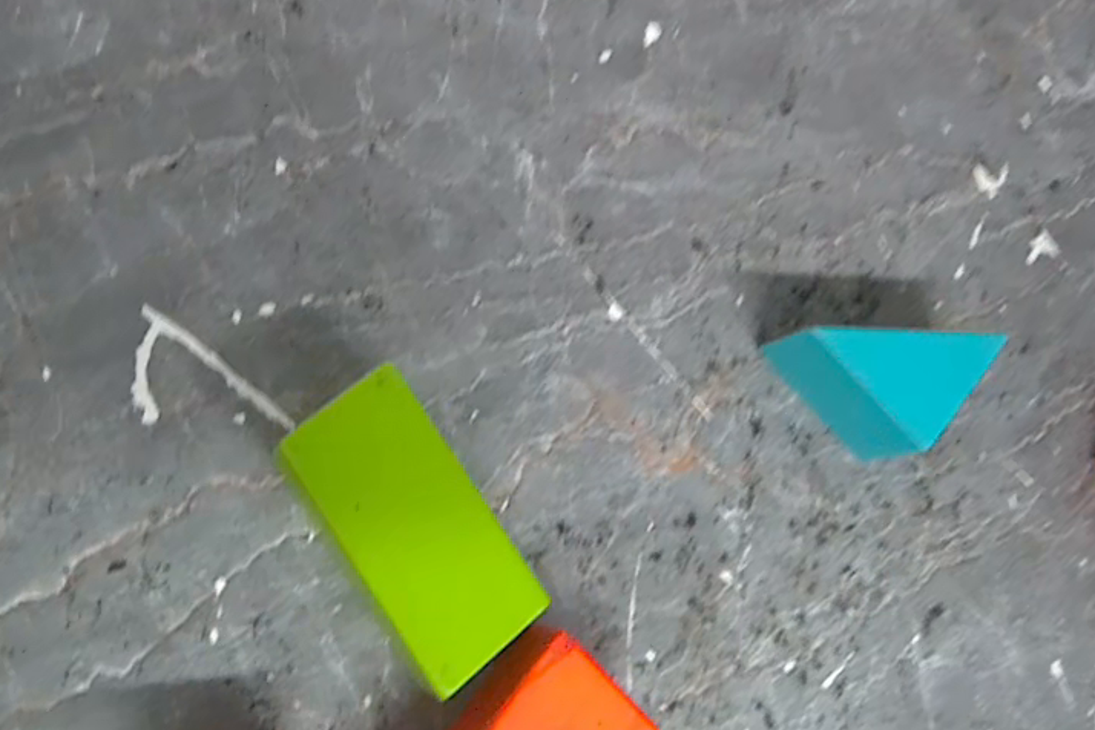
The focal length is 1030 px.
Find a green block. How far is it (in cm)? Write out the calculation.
Pixel: (450, 580)
Endpoints: (331, 403), (497, 652)
Apparent size = sqrt((497 - 331)**2 + (652 - 403)**2) = 299 px
Actual size ~ 5.9 cm
Distance from the camera = focal length * actual size / apparent size = 1030 * 5.9 / 299 = 20.3 cm
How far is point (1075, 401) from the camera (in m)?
0.30
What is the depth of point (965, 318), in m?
0.30
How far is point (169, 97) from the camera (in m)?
0.26
